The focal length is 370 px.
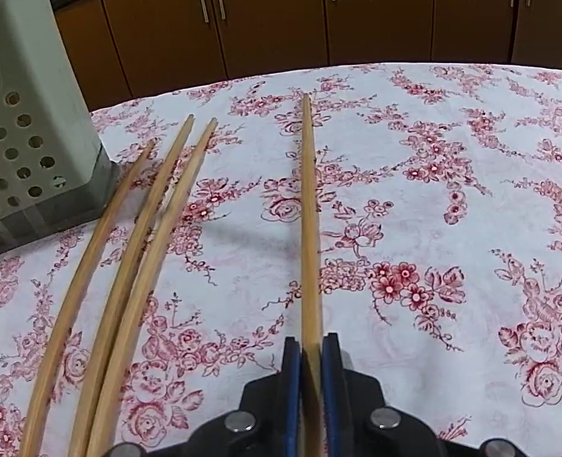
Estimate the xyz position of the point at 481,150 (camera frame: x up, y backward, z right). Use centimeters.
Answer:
(5.1, -20.4, 12.3)

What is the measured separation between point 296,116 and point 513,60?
1565mm

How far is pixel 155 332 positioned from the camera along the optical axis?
0.14 meters

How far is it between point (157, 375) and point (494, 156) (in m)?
0.22

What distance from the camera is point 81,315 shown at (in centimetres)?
15.4

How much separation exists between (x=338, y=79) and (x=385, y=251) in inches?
7.51

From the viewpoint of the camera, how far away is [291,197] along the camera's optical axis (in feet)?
0.63

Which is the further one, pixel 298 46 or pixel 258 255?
pixel 298 46

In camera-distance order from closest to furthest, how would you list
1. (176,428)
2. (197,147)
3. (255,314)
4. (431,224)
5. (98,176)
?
(176,428) → (255,314) → (431,224) → (98,176) → (197,147)

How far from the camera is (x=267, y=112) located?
0.861 feet

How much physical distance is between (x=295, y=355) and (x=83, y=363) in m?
0.10

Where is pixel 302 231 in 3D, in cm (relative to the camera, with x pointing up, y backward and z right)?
(-0.2, -17.2, 1.0)

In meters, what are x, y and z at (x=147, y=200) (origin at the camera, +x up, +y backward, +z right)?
(0.016, -0.199, -0.075)

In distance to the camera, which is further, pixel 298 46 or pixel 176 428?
pixel 298 46

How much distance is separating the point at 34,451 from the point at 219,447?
0.360 ft

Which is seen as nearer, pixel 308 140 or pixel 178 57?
pixel 308 140

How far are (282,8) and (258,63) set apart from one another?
0.747ft

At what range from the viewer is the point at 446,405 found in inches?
4.17

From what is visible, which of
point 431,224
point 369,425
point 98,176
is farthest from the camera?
point 98,176

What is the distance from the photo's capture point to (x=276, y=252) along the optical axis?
0.17 meters

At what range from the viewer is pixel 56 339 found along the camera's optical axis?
0.14m

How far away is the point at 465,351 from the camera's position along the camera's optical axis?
0.389 ft

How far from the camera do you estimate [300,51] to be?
1.26 m
